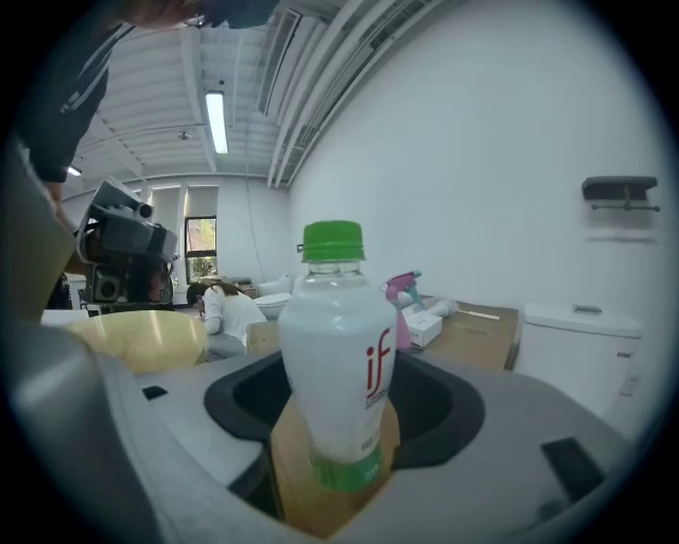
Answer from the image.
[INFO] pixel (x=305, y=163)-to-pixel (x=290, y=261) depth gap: 2.9ft
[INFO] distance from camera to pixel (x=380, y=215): 3.1ft
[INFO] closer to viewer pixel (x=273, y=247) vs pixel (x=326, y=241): Pixel (x=326, y=241)
